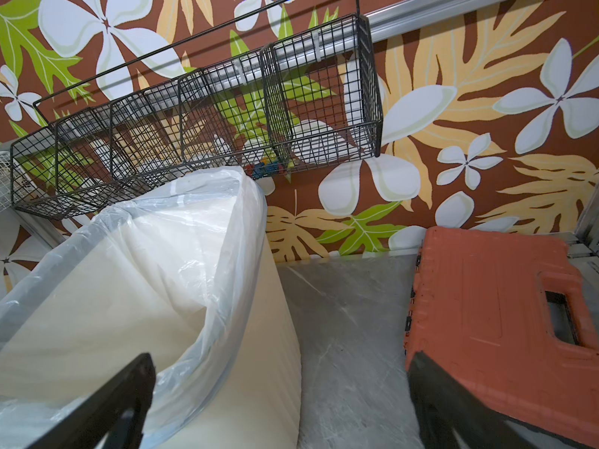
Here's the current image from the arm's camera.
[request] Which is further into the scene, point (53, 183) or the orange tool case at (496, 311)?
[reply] Farther: point (53, 183)
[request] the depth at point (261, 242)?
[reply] Around 21.8 centimetres.
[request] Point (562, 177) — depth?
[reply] It's roughly 46.4 centimetres from the lens.
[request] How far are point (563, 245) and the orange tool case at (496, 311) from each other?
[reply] Just about 16.4 centimetres.
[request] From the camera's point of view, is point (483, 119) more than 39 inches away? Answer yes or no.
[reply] No.
